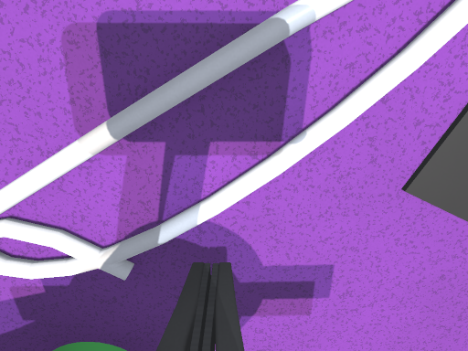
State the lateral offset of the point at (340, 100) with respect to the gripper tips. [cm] right 4
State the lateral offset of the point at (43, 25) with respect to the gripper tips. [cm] left 5
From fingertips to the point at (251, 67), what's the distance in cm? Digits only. 7
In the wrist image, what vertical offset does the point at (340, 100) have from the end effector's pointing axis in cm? up 6
